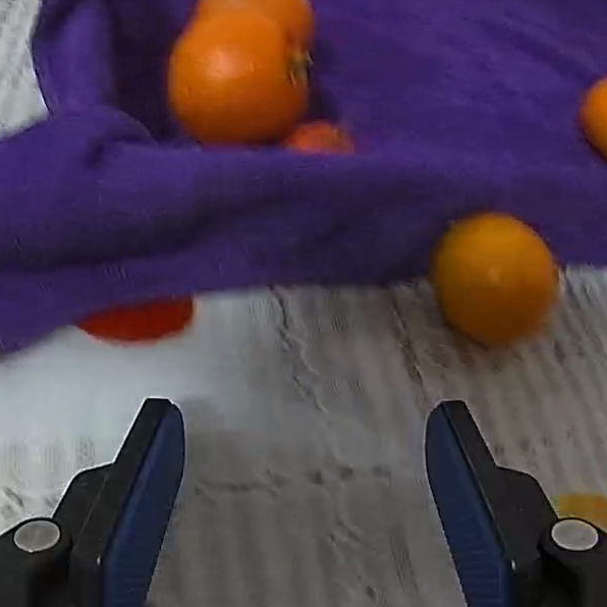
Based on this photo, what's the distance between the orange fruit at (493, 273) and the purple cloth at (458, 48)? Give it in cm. 15.8 cm
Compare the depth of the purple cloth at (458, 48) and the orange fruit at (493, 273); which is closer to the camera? The orange fruit.
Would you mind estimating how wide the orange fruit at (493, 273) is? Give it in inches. roughly 1.2 in
